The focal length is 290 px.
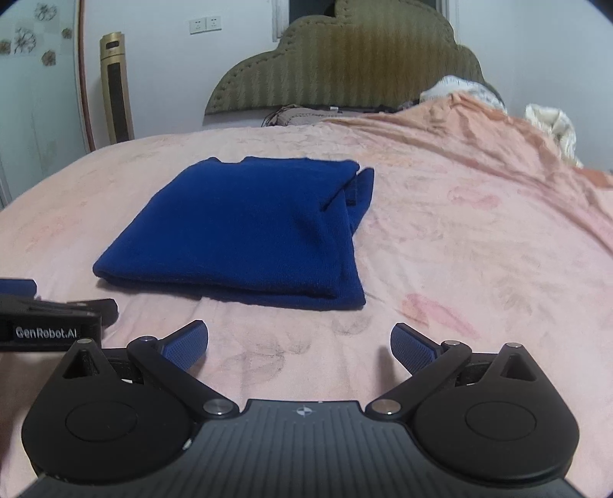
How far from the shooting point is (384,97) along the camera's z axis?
1440mm

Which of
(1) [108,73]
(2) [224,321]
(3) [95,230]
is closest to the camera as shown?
(2) [224,321]

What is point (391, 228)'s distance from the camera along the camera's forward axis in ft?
0.892

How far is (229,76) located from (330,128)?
3.034ft

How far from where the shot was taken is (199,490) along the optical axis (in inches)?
1.26

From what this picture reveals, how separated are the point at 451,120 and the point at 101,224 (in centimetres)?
80.9

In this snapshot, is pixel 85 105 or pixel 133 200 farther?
pixel 85 105

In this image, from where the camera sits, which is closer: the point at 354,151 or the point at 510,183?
the point at 510,183

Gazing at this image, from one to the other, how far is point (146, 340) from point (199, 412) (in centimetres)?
4.6

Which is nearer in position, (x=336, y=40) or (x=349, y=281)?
(x=349, y=281)

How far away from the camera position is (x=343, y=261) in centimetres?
20.3

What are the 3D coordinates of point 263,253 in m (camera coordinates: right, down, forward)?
(-0.029, -0.002, 0.208)

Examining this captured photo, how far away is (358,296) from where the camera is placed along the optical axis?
0.181 meters

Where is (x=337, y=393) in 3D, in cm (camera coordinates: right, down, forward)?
(1.8, 7.0, 13.4)

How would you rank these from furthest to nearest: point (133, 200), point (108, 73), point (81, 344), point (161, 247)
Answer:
point (108, 73)
point (133, 200)
point (161, 247)
point (81, 344)

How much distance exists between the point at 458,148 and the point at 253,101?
1.192 meters

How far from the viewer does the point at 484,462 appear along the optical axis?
0.034 meters

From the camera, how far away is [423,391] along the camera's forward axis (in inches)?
2.45

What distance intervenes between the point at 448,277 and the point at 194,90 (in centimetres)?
155.5

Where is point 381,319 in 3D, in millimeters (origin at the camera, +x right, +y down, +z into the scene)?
(50, 40, 176)

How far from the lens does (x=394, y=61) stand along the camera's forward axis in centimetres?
131.4

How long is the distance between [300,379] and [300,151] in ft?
1.433

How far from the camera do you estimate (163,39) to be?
1.053 meters
